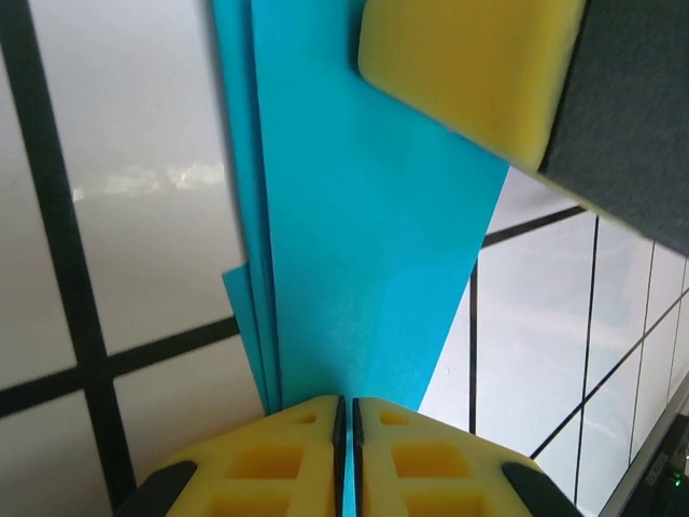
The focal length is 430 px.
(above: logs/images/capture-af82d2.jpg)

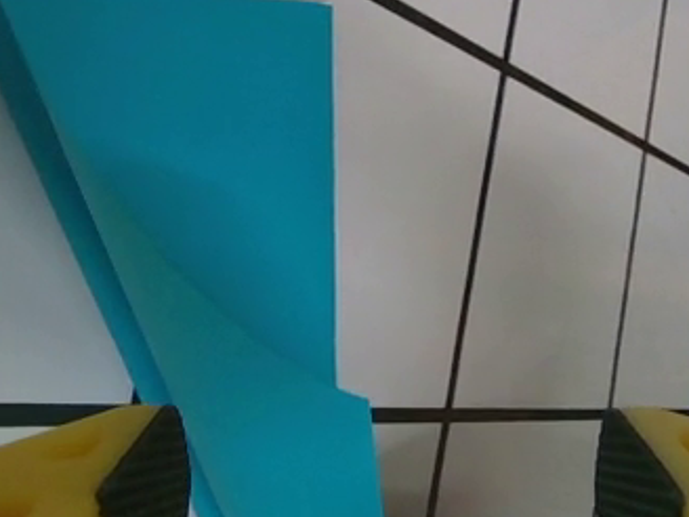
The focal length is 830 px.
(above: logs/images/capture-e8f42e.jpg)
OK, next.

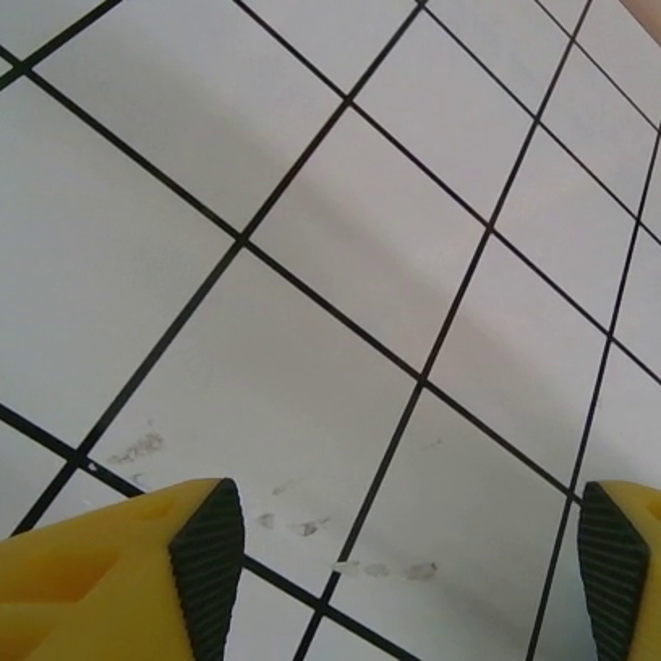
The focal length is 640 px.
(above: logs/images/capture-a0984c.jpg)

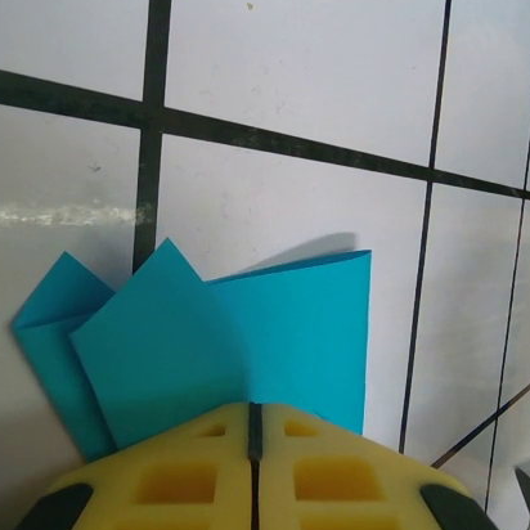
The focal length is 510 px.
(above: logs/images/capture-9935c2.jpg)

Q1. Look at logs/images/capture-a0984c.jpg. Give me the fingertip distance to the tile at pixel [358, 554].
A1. It measures 16.7 cm.

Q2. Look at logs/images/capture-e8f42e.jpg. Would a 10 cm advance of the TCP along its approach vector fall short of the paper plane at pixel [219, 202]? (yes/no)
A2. No.

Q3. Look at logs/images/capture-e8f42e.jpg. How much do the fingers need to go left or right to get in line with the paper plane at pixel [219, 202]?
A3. Something like 3.4 cm left.

